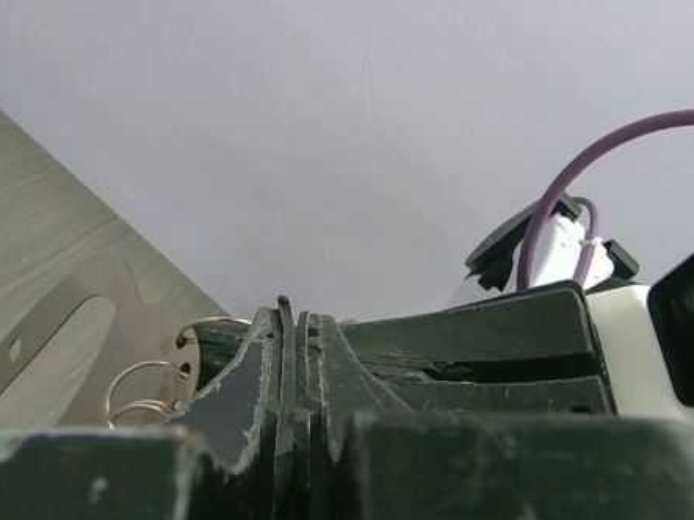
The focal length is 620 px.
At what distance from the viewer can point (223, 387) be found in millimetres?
93

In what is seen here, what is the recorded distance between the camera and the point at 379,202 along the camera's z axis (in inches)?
30.37

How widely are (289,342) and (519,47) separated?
2.125 ft

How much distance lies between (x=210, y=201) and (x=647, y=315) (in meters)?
0.670

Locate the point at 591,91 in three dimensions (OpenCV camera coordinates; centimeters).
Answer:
(26.8, -18.6, 68.7)

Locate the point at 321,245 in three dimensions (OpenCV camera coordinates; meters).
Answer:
(-0.034, -0.020, 0.802)

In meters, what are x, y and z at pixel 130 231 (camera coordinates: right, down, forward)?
(-0.282, -0.038, 0.785)

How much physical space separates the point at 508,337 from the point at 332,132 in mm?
594

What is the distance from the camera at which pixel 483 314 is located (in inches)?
7.48

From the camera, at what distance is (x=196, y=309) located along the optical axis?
0.768 meters

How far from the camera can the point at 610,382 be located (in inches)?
7.37

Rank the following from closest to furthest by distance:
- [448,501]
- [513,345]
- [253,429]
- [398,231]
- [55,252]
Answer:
[448,501]
[253,429]
[513,345]
[55,252]
[398,231]

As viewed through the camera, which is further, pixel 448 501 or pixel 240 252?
pixel 240 252

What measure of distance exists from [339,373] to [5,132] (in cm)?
79.3

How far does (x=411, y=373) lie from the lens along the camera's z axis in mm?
177

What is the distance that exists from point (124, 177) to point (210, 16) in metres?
0.243

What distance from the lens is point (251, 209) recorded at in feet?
2.623

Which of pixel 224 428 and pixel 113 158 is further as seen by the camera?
pixel 113 158

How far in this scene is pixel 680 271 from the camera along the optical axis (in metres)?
0.192

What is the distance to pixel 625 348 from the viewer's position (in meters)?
0.195

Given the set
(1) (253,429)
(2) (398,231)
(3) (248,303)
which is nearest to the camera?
(1) (253,429)

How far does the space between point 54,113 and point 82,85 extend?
0.195 ft

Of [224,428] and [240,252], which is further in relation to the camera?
[240,252]
